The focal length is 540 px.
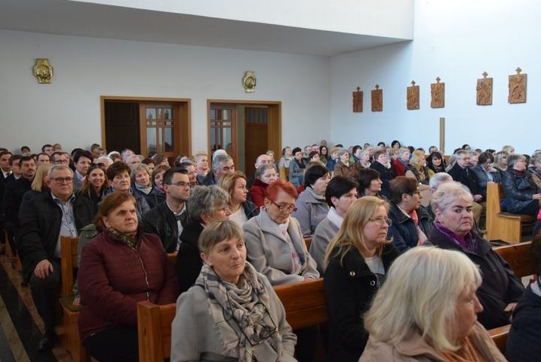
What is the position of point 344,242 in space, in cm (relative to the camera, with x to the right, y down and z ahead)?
(37, 31, 271)

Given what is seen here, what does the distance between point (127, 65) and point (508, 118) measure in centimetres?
842

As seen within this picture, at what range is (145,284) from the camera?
3018 millimetres

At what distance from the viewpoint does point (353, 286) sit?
8.32ft

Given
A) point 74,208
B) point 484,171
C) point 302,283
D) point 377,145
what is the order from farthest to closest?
point 377,145
point 484,171
point 74,208
point 302,283

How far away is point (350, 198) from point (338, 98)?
12.1 meters

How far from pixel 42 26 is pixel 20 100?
1617 mm

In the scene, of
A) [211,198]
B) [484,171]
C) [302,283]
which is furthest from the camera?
[484,171]

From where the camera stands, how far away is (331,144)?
51.3 ft

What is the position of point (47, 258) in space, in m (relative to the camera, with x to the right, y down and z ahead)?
(-1.70, 0.59, 4.10)

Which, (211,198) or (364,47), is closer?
(211,198)

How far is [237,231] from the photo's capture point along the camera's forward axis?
2383mm

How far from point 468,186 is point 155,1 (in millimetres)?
6223

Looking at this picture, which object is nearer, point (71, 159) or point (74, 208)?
point (74, 208)

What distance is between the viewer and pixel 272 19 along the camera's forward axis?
35.7ft

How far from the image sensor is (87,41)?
467 inches

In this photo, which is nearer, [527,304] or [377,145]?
[527,304]

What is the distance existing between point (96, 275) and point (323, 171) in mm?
2332

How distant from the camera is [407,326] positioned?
1.57 metres

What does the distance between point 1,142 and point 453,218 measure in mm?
10411

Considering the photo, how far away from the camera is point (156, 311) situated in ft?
7.53

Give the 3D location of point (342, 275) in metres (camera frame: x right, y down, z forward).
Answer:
(0.34, 0.45, 2.54)

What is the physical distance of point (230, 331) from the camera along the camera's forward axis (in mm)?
2223
